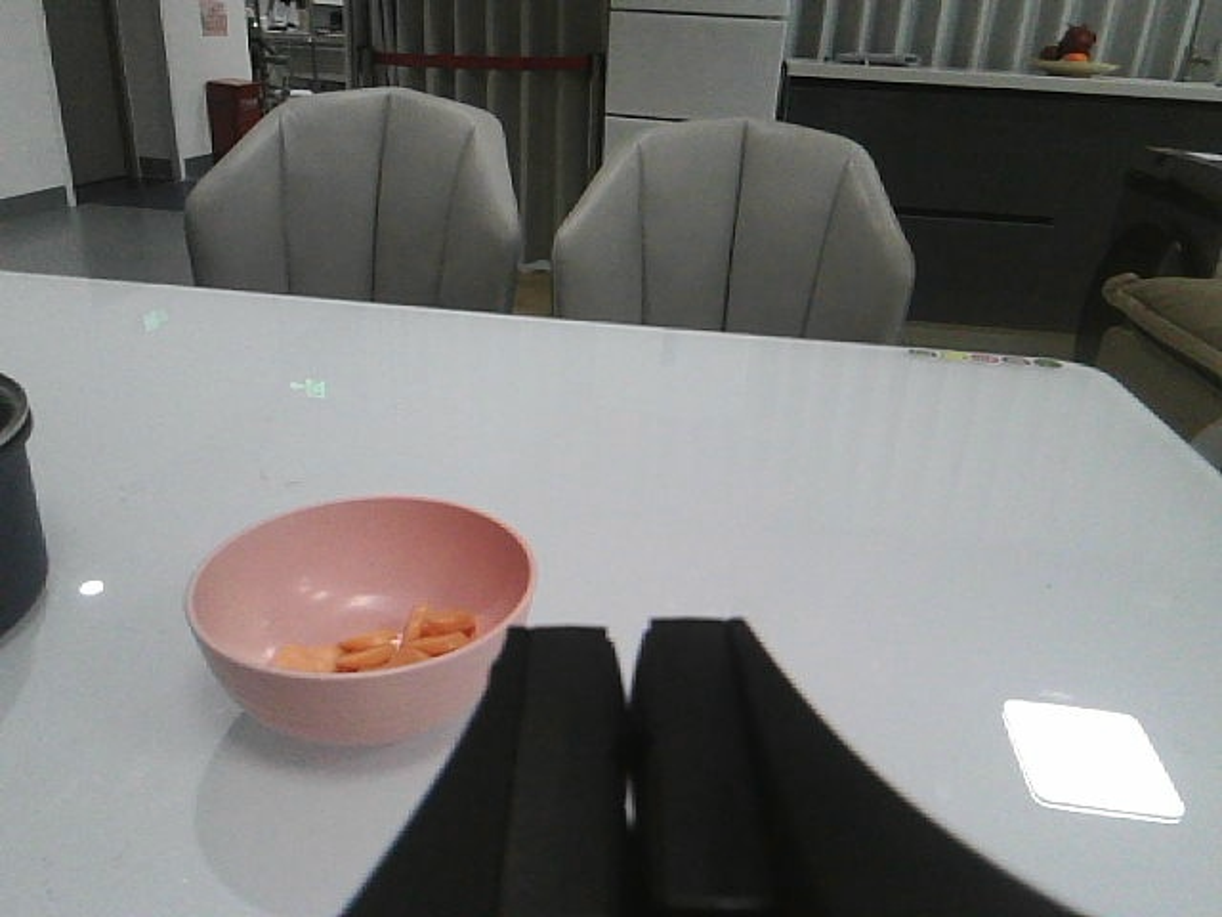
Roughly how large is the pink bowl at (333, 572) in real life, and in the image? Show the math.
True size ≈ 12.4 cm
Opposite edges: (188, 620), (524, 620)
Apparent size = 524 − 188 = 336 px
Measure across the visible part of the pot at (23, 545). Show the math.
True size ≈ 10.3 cm
Opposite edges: (23, 392), (23, 614)
Apparent size = 614 − 392 = 222 px
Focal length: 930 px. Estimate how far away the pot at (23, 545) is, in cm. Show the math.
Depth = focal length × true size ÷ apparent size = 930 × 10.3 ÷ 222 = 43.1 cm
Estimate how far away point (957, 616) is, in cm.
48.2
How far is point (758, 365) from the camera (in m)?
0.830
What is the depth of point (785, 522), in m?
0.564
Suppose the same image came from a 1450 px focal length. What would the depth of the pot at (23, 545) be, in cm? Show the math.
Depth = focal length × true size ÷ apparent size = 1450 × 10.3 ÷ 222 = 67.3 cm
